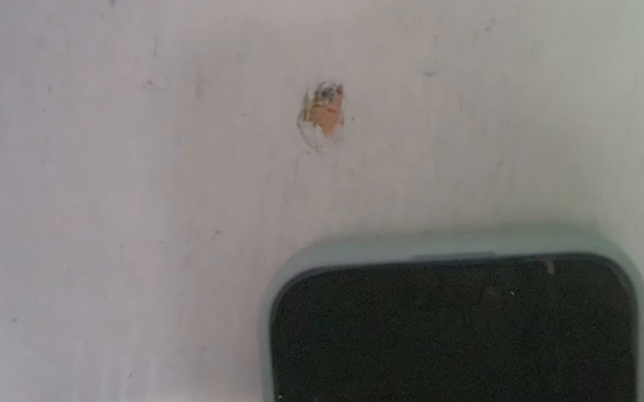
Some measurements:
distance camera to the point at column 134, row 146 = 11.2 centimeters
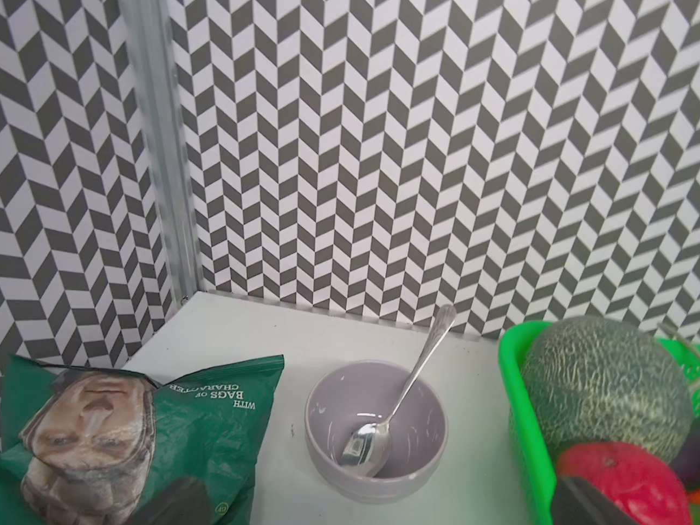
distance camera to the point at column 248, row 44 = 38.9 centimeters
